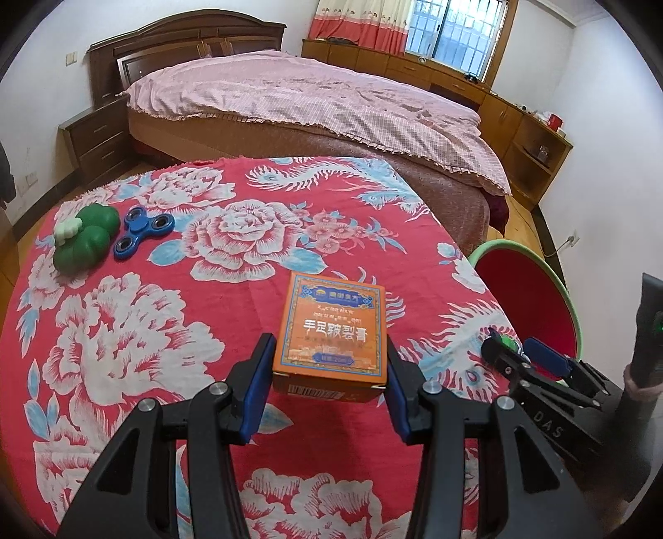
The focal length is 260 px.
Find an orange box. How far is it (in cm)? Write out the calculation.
Location: (332, 337)
Endpoints: (280, 331), (386, 347)
Apparent size = sqrt((386 - 280)**2 + (347 - 331)**2) = 107 px
Physical size ~ 4.3 cm
Distance from the camera = focal length * physical size / apparent size = 260 * 4.3 / 107 = 10.4 cm
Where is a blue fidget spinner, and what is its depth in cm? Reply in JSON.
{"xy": [139, 227], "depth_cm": 19.9}
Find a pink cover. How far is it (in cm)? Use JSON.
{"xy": [249, 92], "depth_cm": 79.0}
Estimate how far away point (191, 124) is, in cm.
81.8
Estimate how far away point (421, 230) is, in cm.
27.6
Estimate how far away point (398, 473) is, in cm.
12.1
